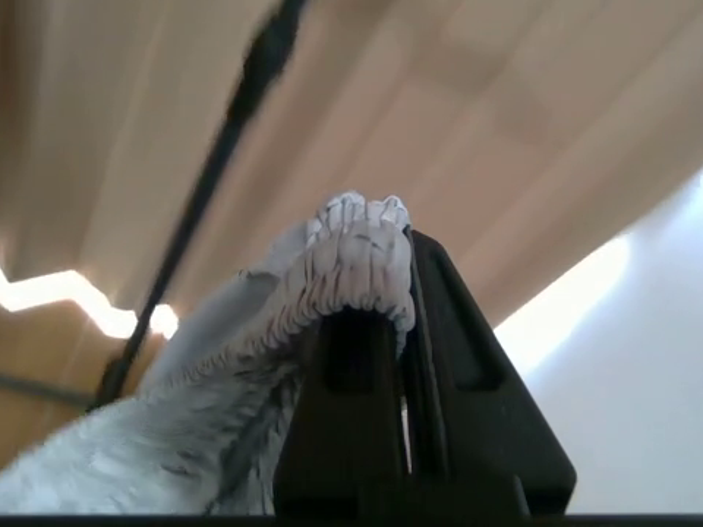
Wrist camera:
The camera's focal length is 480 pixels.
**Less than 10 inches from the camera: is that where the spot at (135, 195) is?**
no

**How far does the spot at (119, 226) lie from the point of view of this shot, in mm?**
around 920 millimetres

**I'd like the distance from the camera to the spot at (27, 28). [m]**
around 0.640 metres

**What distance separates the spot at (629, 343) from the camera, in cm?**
around 74.8 centimetres

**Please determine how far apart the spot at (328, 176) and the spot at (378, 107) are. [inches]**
around 6.2 inches

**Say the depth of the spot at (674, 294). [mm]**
around 715 millimetres

